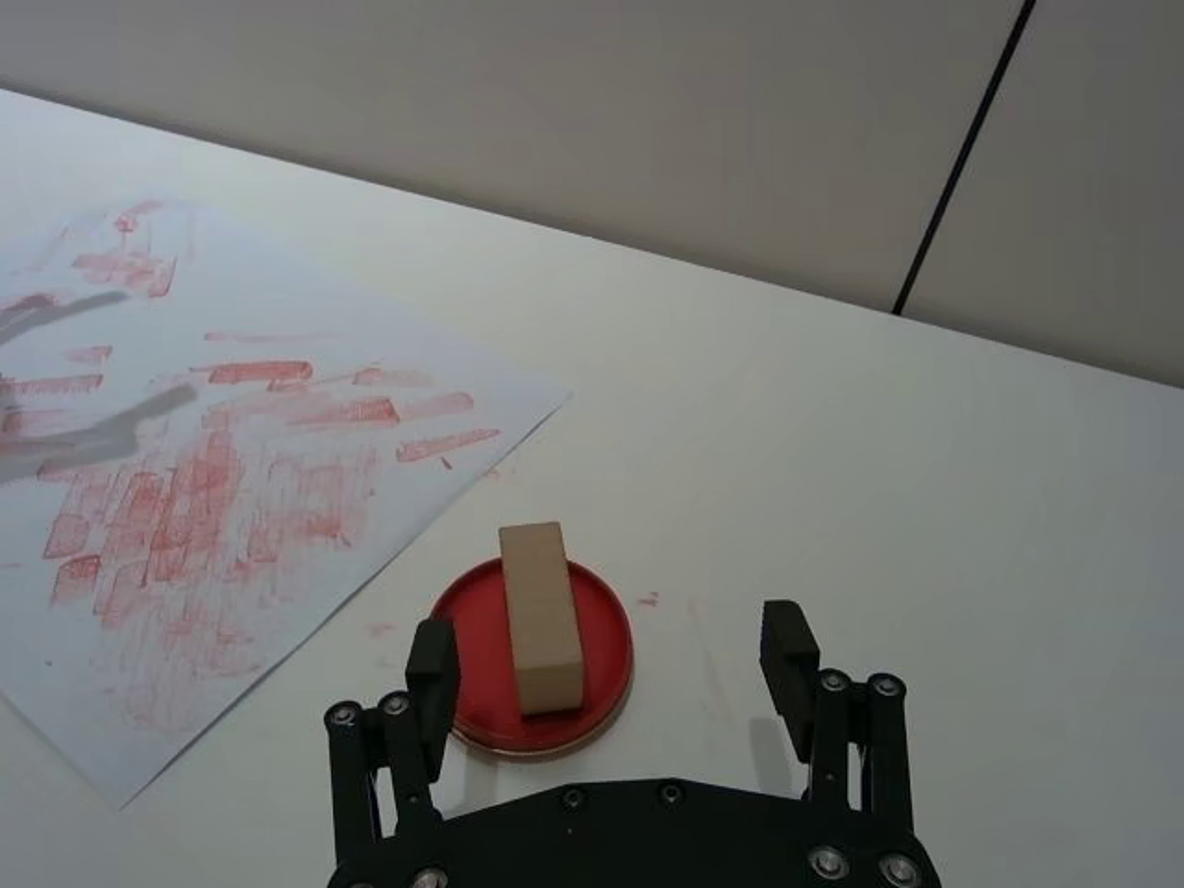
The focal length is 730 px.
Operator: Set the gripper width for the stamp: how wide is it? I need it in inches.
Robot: ~0.7 inches
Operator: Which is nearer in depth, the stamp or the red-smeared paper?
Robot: the stamp
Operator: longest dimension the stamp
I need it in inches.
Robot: ~2.2 inches
